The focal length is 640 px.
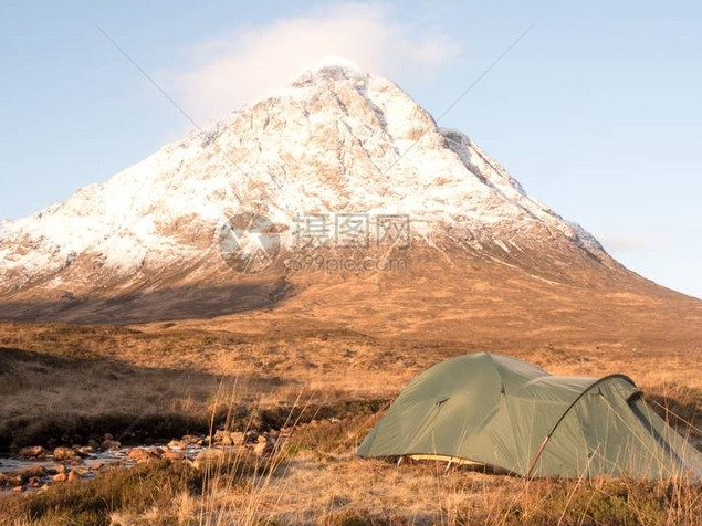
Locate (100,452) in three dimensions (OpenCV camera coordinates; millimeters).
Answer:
(-6451, 4881, 16296)

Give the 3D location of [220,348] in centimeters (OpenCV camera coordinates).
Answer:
(-850, 559, 4146)

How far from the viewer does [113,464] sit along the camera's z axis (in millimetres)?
14344

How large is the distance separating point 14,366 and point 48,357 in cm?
330

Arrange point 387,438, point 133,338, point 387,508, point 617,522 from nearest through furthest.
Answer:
1. point 617,522
2. point 387,508
3. point 387,438
4. point 133,338

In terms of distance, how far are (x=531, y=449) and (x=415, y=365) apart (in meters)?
27.7

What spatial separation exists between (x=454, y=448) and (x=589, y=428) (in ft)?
8.18

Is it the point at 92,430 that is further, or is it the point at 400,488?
the point at 92,430

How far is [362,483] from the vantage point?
11.6 m

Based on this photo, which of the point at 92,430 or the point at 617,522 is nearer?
the point at 617,522

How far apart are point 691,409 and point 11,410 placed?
20284 millimetres

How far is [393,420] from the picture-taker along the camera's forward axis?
14.2 m

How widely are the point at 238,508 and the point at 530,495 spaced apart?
12.9ft

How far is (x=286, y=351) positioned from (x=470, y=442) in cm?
3094

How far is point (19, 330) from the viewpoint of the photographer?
44.2 meters

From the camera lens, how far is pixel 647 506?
786 cm

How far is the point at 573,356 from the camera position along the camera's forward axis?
4463 centimetres

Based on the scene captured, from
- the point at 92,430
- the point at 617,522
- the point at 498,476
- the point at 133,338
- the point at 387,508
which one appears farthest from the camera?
the point at 133,338

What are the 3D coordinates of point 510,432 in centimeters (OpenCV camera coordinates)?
(298, 319, 1236)

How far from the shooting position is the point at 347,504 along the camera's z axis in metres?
9.75

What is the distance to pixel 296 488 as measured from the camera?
1093 centimetres

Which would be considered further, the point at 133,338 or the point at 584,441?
the point at 133,338

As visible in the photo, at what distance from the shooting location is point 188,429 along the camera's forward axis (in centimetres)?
2042
